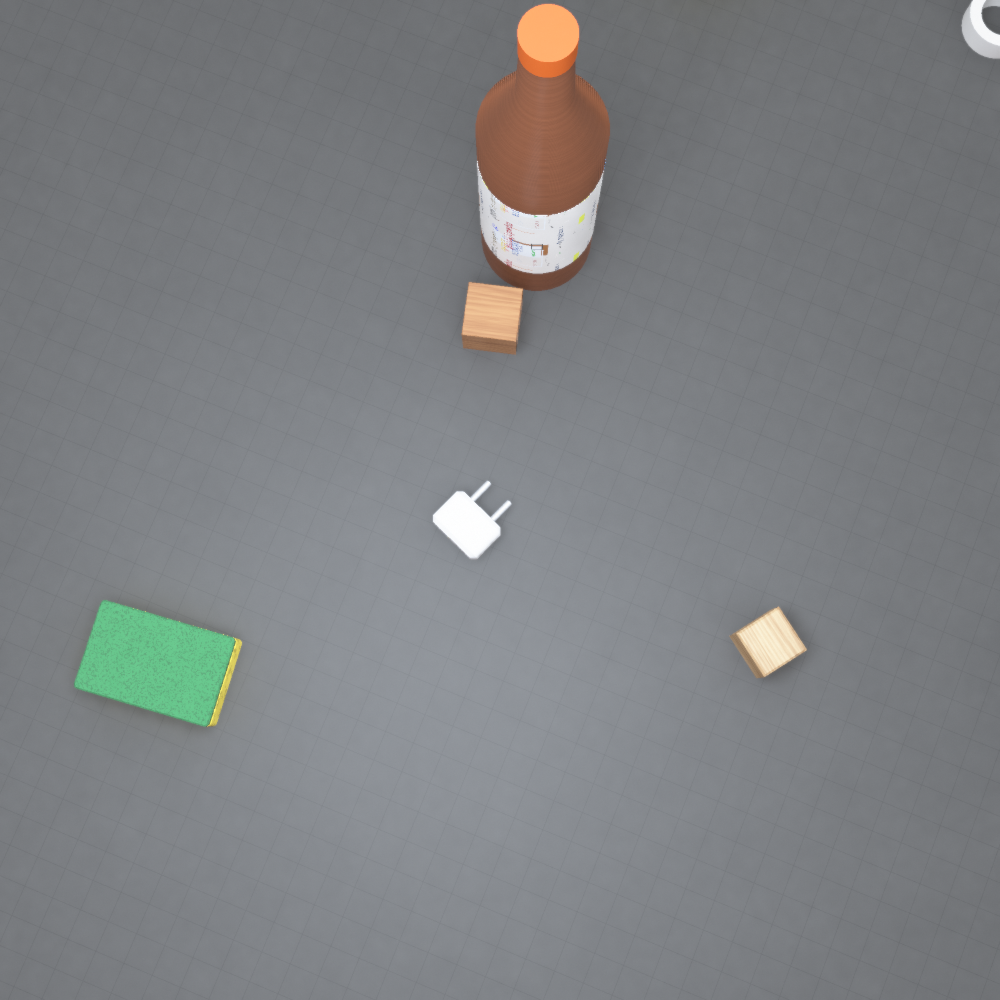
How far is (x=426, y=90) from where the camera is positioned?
1.008 m

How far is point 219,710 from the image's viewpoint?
938 millimetres

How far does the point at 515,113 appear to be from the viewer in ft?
2.500

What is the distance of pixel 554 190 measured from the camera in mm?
801

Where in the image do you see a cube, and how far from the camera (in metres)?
[492, 318], 0.946 metres

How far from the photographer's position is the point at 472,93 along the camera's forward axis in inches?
39.67

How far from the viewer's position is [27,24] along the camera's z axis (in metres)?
1.017

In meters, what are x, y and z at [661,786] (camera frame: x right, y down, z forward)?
(0.105, 0.187, 0.936)

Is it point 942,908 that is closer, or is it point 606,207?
point 942,908

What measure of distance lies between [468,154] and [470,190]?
26mm

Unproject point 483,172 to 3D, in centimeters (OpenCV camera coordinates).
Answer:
(-1.0, -18.9, 82.6)

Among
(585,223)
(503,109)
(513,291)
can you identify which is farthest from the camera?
(513,291)

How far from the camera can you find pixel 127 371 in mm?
979

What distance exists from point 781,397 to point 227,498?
0.381 meters

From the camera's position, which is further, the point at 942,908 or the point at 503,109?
the point at 942,908

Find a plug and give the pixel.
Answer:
(469, 522)

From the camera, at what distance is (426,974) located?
91.9 centimetres

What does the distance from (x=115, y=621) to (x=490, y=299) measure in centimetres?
32.2

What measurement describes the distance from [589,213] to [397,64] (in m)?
0.227
